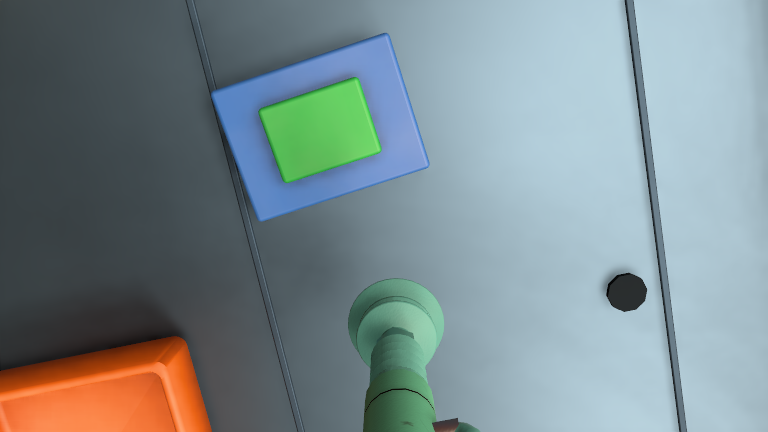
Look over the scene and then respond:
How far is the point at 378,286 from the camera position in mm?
224

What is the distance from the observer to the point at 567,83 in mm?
320

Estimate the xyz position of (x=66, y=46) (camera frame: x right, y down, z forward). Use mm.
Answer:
(-151, -80, 316)

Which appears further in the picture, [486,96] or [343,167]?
[486,96]

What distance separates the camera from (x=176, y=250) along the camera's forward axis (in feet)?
1.107

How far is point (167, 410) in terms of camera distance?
0.347m

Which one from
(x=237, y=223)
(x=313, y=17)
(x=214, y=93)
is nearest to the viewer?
(x=214, y=93)

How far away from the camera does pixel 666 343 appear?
349 mm

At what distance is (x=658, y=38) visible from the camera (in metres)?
0.316

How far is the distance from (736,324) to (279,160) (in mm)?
249

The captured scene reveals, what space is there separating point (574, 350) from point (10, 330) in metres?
0.294

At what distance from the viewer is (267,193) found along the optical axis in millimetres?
291

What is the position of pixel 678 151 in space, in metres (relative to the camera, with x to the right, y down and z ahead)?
(0.145, -0.032, 0.327)

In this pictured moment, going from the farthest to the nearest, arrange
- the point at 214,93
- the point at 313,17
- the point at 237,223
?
the point at 237,223 → the point at 313,17 → the point at 214,93

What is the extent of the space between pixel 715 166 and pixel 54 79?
324mm

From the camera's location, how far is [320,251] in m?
0.338

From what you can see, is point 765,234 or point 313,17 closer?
point 313,17

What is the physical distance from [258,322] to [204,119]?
107mm

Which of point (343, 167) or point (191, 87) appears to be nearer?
point (343, 167)

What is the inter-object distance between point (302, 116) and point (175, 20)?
0.291 feet

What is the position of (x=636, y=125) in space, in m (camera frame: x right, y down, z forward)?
(0.123, -0.044, 0.325)

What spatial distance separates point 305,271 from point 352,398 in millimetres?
74

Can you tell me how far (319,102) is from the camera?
0.278 m
